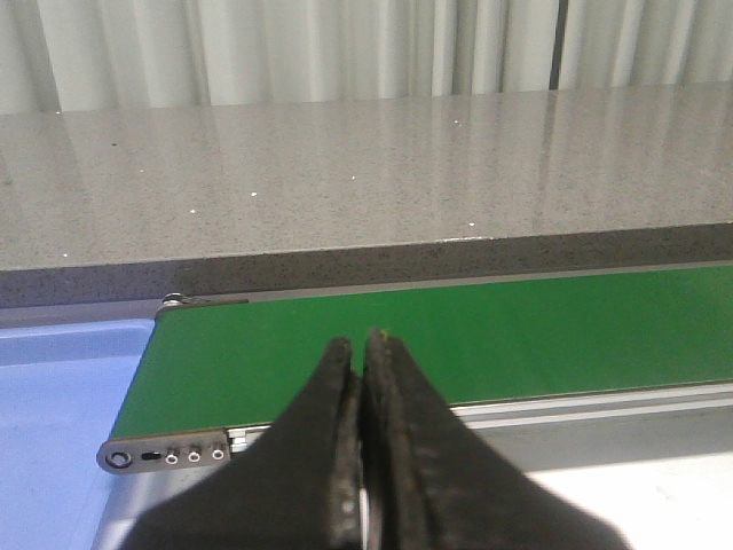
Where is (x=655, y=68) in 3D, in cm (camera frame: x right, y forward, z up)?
(59.6, 117.1, 37.5)

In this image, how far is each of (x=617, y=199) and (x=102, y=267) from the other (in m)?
0.53

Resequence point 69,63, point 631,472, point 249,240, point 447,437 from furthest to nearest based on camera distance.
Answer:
point 69,63
point 249,240
point 631,472
point 447,437

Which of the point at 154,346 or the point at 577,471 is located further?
the point at 154,346

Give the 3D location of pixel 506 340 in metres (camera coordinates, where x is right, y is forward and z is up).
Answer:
(0.107, 0.433, -0.070)

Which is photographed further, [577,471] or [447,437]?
[577,471]

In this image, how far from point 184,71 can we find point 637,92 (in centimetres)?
88.3

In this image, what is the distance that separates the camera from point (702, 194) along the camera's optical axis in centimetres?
62.1

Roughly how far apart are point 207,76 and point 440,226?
0.73 meters

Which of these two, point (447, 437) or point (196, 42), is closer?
point (447, 437)

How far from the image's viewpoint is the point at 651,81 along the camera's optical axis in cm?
118.2

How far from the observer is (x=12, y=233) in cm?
58.5

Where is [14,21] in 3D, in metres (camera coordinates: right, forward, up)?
(-0.633, 1.013, 0.409)

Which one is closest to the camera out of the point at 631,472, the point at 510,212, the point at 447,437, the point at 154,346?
the point at 447,437

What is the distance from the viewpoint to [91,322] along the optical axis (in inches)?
21.45

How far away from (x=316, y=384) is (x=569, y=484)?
0.37 metres

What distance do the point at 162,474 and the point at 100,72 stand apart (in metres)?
0.88

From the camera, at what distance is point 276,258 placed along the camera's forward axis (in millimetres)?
530

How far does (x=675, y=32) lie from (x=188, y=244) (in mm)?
1070

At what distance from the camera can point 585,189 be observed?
64.3 centimetres

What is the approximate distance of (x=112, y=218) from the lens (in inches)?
24.08

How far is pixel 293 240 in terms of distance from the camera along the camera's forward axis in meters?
0.55

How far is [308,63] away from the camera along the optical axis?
1.09 metres
